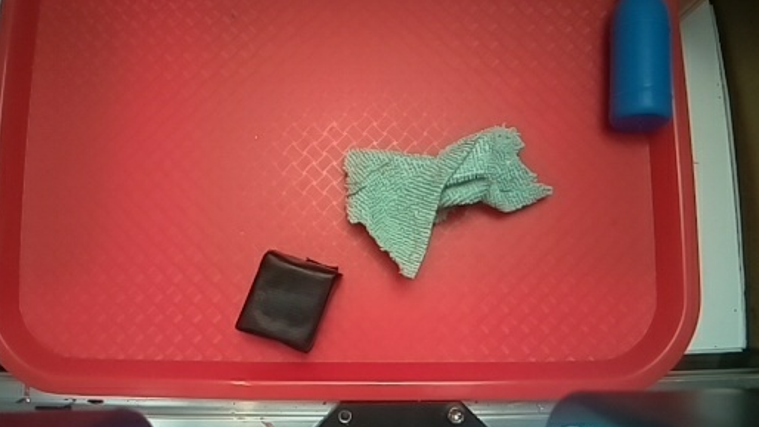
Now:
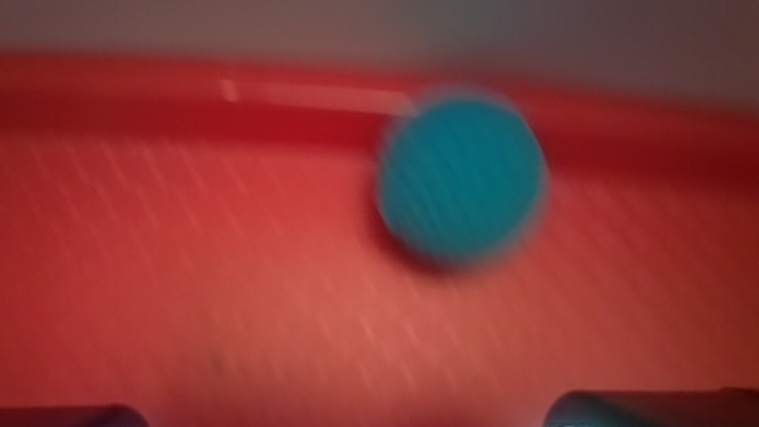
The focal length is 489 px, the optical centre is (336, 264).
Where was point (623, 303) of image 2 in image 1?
out of view
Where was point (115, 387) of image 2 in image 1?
[175, 26]
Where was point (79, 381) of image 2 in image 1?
[158, 25]
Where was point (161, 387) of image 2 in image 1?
[196, 24]
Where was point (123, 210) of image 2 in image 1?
out of view
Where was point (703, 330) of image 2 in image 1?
out of view
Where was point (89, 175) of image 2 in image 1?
out of view
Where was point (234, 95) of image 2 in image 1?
out of view
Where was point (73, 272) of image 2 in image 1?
out of view
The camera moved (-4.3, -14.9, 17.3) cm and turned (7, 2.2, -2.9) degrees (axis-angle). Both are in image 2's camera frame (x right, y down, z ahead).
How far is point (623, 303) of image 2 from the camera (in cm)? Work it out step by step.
In image 1: out of view, so can't triangulate
Estimated depth ~ 14.5 cm
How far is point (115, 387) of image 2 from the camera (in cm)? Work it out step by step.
In image 1: (175, 26)
Lens distortion: small
Without the rotation = (175, 26) rotated by (-7, -2.2, 2.9) degrees = (173, 86)
Disparity in y = 86 - 387 = -301 px
Pixels from centre = 86 - 264 = -178 px
Depth = (focal length * move down - pixels from centre * move ahead) / disparity = (489 * (-14.9) - (-178) * 17.3) / (-301) = (-7286.1 - (-3079.4)) / (-301) = -4206.7 / (-301) = 14.0 cm
